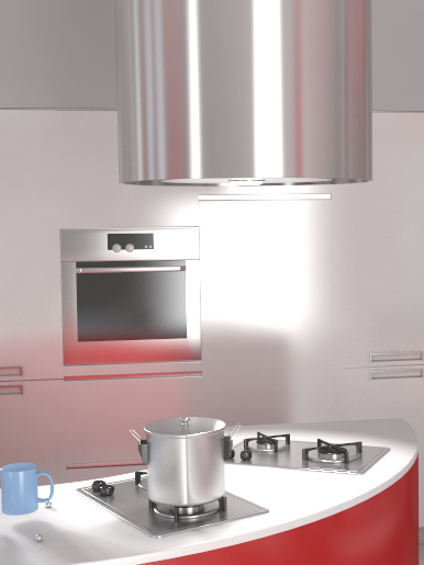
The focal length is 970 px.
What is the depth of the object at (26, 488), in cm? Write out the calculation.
Edge pixels: (1, 488), (53, 488)
Physical size ≈ 11.9 cm
Size in pixels = 53 - 1 = 52 px
Distance from the camera = focal length * physical size / size in pixels = 970 * 11.9 / 52 = 222.0 cm
